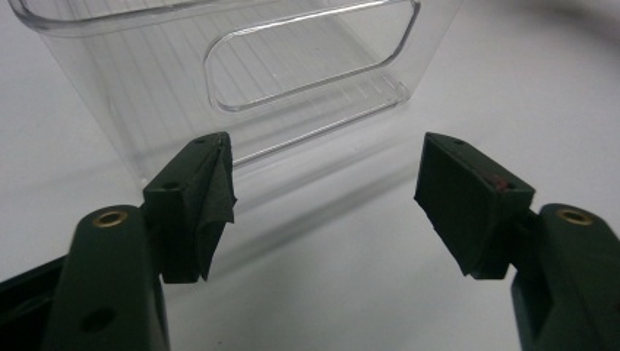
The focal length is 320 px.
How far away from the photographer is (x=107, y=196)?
0.132 m

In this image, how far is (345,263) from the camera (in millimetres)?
132

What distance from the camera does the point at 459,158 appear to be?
85 millimetres

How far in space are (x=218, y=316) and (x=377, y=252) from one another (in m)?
0.069

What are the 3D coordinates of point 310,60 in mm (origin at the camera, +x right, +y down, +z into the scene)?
(0, -71, 194)

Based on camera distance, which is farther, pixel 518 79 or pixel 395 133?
pixel 518 79

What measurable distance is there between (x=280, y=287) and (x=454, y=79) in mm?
172

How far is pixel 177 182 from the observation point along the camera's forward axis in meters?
0.074

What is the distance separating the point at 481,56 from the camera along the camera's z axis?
0.740 ft

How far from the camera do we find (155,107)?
156 mm

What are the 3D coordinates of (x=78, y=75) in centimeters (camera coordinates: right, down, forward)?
(-5.8, -2.5, 7.9)

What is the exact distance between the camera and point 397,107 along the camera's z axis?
185 millimetres

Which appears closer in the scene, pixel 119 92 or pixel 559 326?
pixel 559 326

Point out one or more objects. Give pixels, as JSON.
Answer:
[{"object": "clear ribbed plastic bin", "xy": [242, 66]}]

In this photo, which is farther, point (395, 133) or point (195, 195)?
point (395, 133)

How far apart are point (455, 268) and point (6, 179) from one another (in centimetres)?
19.3

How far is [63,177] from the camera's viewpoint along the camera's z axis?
0.439 feet

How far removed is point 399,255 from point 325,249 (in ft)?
0.108
